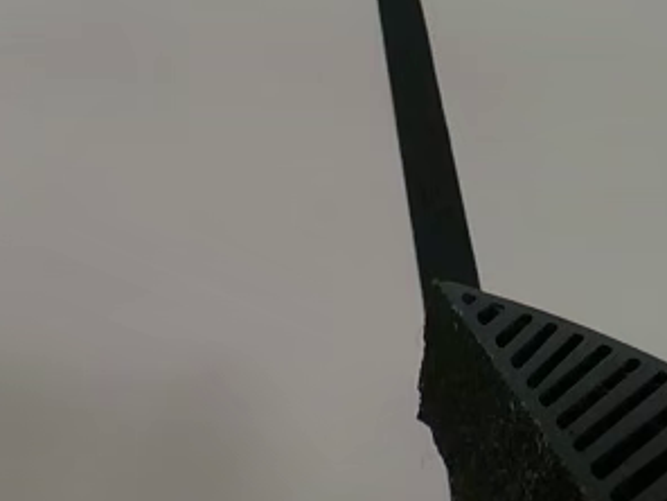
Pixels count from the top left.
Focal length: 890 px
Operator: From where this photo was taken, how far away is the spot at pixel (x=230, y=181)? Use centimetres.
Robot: That's 41.5 centimetres.
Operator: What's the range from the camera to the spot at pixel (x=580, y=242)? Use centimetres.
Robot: I'd estimate 41.5 centimetres.
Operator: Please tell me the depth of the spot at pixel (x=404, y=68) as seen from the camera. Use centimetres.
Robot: The camera is 48.7 centimetres from the spot at pixel (x=404, y=68).
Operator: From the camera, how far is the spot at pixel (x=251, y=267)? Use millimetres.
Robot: About 380 millimetres.
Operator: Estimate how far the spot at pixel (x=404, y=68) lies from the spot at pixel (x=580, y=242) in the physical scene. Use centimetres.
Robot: It's about 13.7 centimetres.
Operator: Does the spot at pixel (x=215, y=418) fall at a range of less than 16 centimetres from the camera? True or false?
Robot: False
